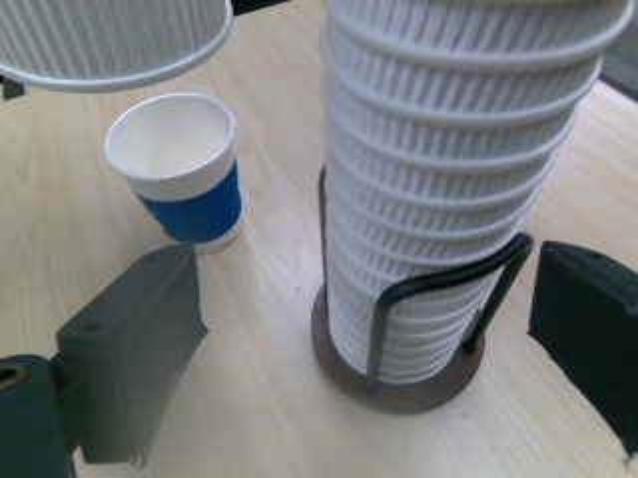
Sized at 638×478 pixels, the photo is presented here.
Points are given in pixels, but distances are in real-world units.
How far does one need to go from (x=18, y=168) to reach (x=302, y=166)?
255 mm

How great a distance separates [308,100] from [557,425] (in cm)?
33.7

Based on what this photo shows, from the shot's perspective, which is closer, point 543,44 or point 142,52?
point 543,44

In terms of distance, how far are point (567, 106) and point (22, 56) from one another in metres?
0.135

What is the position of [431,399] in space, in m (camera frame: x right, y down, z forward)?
(0.063, 0.090, 0.241)

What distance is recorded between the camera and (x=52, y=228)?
1.132ft

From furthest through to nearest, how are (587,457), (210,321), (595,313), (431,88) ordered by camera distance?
(210,321), (587,457), (431,88), (595,313)

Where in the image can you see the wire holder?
(447, 299)

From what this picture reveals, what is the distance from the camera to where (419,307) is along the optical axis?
17.6cm

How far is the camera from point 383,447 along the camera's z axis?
0.238m

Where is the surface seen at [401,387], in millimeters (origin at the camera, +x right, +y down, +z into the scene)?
(47, 84, 244)

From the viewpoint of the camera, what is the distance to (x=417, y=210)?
5.21 inches

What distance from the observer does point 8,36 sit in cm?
10.3

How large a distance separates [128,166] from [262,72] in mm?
237

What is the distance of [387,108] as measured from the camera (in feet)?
0.363

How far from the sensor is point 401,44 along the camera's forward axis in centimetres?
9.7

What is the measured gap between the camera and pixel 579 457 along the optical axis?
9.07 inches

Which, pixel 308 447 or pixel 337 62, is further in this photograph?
pixel 308 447
